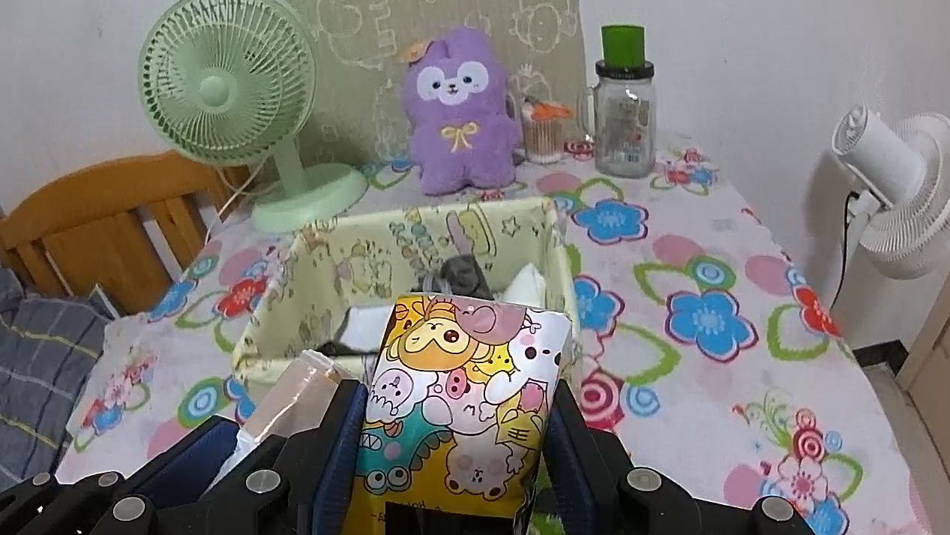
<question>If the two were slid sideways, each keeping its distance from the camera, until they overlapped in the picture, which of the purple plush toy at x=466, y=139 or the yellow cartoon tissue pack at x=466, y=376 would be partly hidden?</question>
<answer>The purple plush toy</answer>
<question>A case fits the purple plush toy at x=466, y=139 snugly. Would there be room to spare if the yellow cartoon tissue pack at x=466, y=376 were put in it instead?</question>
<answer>Yes</answer>
